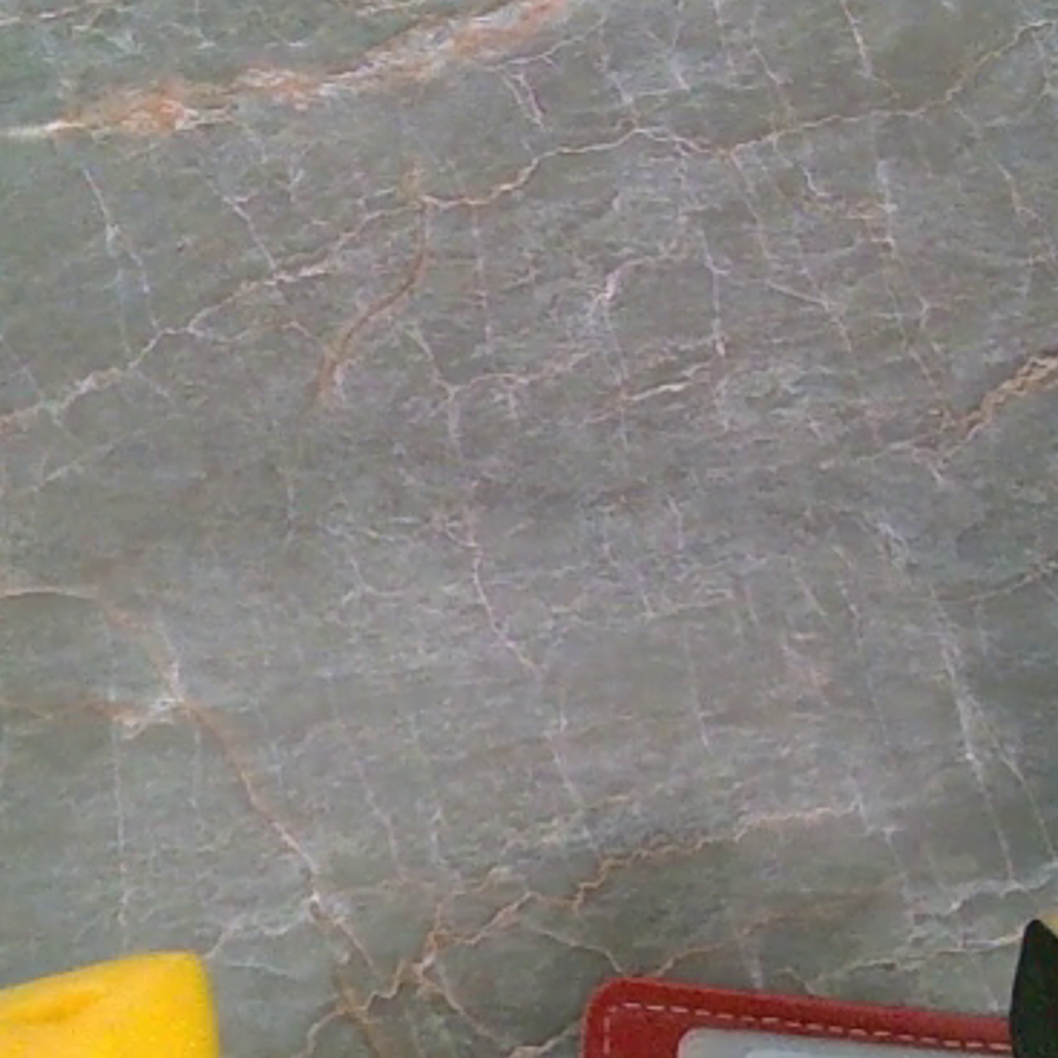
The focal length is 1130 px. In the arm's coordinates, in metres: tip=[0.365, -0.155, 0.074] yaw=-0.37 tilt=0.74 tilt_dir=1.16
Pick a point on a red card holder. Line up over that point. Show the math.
Red card holder: pixel (639, 1019)
Spot straight below the gripper: (600, 946)
Error right in the image ≈ 0.005 m
Error up in the image ≈ -0.009 m
Image right, in the arm's axes = (cos(yaw), sin(yaw)) = (cos(-0.37), sin(-0.37)) = (0.932, -0.362)
Image up, in the arm's axes = (-sin(yaw), cos(yaw)) = (0.362, 0.932)
Move = error right · image right + error up · image up = 0.005 · (0.932, -0.362) + (-0.009) · (0.362, 0.932) = (0.001, -0.010) m
Goal = tip + move = (0.365, -0.155) + (0.001, -0.010) = (0.366, -0.165) m
Distance to move = √(0.001² + (-0.010)²) = 0.010 m
Lined up before the move (within 0.02 m)? 0.010 < 0.02, so yes
